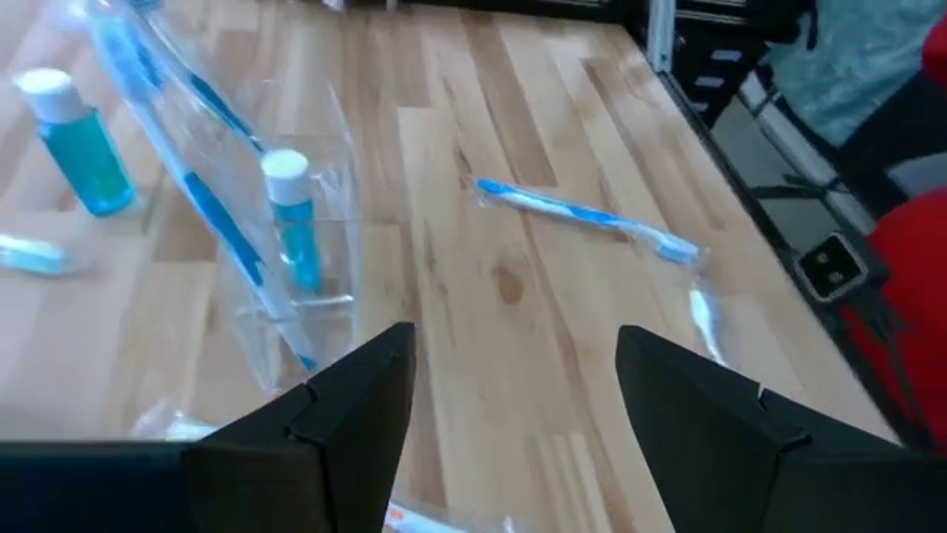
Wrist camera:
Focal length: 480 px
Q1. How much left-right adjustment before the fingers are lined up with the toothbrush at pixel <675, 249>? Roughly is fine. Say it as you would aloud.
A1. Right one hundred forty-eight millimetres

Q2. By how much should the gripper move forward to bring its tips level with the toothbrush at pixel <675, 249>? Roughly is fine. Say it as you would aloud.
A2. Two hundred sixty-nine millimetres

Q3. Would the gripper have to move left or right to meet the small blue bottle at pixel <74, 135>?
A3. Left

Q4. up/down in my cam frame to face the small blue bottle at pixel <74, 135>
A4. Up

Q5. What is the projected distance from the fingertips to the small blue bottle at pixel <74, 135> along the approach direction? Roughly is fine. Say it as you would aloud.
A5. One hundred eighty-seven millimetres

